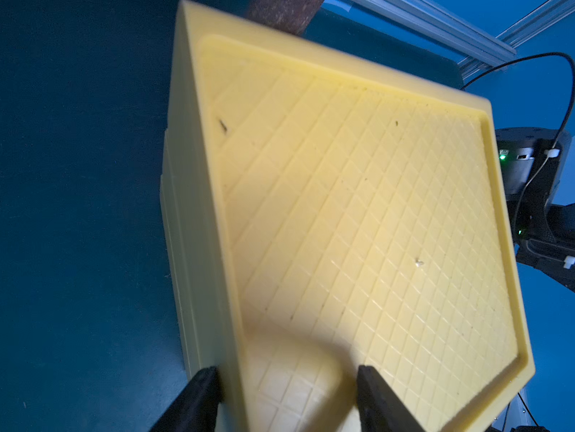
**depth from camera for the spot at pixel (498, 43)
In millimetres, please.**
553mm.

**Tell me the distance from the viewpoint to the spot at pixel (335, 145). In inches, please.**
4.0in.

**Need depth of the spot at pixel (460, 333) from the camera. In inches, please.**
5.0in.

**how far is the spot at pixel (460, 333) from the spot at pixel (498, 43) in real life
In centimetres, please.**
72.4cm.

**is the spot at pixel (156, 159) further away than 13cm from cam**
Yes.

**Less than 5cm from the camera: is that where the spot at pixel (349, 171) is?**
No.

